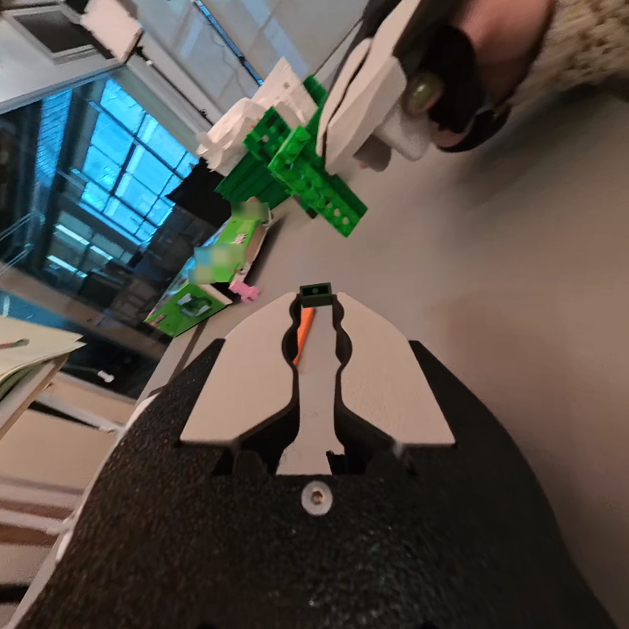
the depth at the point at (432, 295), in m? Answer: Approx. 0.178 m.
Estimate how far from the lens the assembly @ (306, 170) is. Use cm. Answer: Approx. 15.0 cm.
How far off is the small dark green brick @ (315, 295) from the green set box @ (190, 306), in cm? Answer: Approx. 45.1 cm.
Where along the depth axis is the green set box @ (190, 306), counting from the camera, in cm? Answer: Approx. 51.3 cm.
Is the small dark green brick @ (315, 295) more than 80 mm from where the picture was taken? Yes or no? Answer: Yes.
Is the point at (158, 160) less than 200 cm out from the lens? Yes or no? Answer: No.
